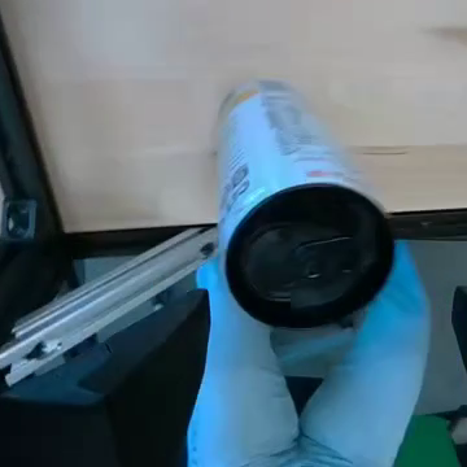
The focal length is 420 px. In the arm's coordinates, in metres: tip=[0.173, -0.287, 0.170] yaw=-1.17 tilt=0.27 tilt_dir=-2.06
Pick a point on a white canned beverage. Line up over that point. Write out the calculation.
White canned beverage: at (306, 241)
Spot straight below the gripper: (306, 241)
Error right in the picture ≈ 0.000 m
Error up in the picture ≈ -0.001 m
Picture right, in the arm's axes = (cos(yaw), sin(yaw)) = (cos(-1.17), sin(-1.17)) = (0.390, -0.921)
Picture up, in the arm's axes = (-sin(yaw), cos(yaw)) = (0.921, 0.390)
Move = error right × picture right + error up × picture up = 0.000 × (0.390, -0.921) + (-0.001) × (0.921, 0.390) = (-0.001, 0.000) m
Goal = tip + move = (0.173, -0.287) + (-0.001, 0.000) = (0.172, -0.287) m
Length of the move = √((-0.001)² + 0.000²) = 0.001 m
Lined up before the move (within 0.02 m)? 0.001 < 0.02, so yes
